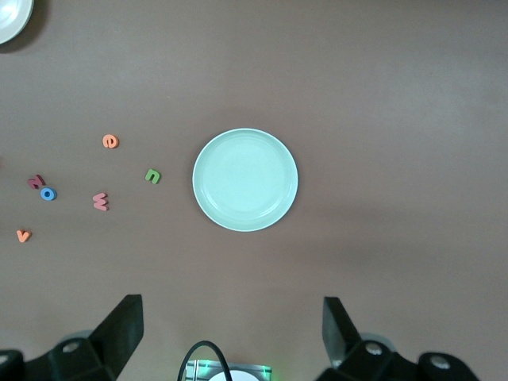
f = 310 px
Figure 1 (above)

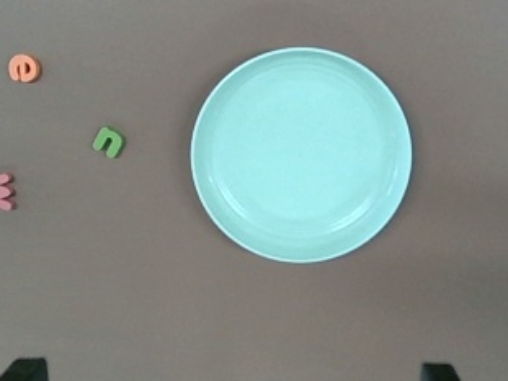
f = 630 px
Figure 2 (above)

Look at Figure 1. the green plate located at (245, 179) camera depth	597 mm
